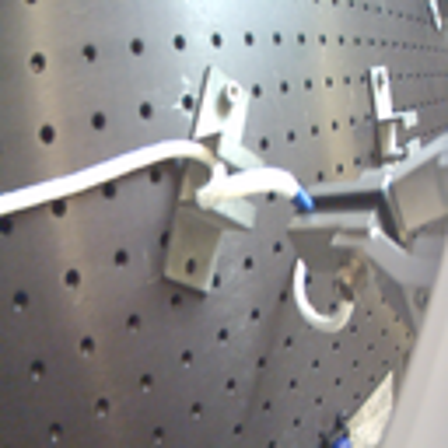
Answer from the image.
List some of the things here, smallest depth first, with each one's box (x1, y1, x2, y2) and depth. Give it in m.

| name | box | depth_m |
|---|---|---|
| metal clip bracket | [164, 66, 262, 294] | 0.191 |
| metal clip bracket | [371, 66, 420, 164] | 0.299 |

